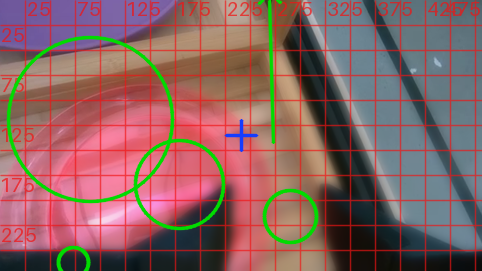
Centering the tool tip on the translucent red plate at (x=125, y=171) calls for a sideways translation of 97 mm to the left.
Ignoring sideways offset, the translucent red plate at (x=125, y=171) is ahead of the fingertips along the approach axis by 62 mm.
